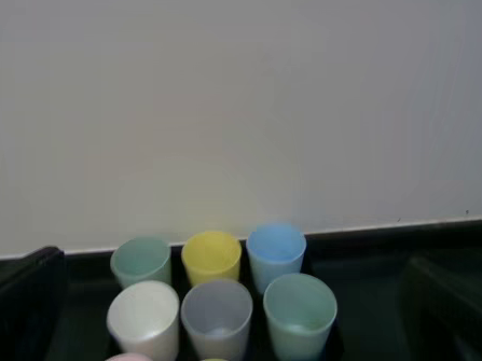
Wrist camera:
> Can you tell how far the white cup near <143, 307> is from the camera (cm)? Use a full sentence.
The camera sees the white cup near <143, 307> at a depth of 40.3 centimeters.
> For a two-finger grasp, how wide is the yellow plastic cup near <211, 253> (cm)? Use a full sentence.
In reality, the yellow plastic cup near <211, 253> is 7.7 centimeters wide.
